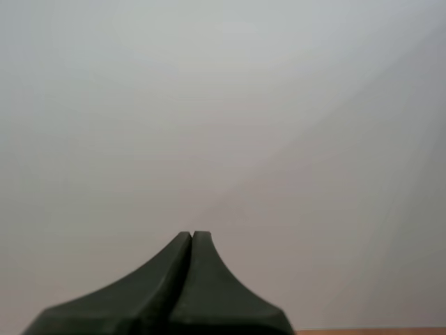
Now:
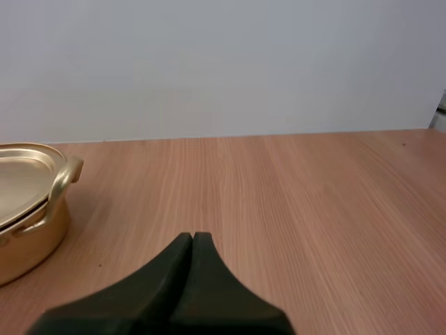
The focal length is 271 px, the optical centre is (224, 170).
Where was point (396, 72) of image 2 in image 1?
[409, 275]
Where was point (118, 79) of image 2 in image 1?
hidden
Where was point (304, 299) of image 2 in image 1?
out of view
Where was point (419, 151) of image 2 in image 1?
out of view
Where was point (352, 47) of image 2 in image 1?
[367, 257]
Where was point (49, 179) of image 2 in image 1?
out of view
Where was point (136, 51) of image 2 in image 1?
hidden
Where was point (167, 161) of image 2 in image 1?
out of view
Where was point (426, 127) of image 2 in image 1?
out of view
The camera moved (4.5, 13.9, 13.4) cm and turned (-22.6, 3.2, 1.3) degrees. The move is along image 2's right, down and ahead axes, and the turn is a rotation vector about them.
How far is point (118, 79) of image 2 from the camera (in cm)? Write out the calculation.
In image 1: hidden, so can't triangulate
Estimated depth ~ 42.5 cm
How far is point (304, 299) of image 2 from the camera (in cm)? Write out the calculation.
In image 1: out of view, so can't triangulate
Estimated depth ~ 23.1 cm
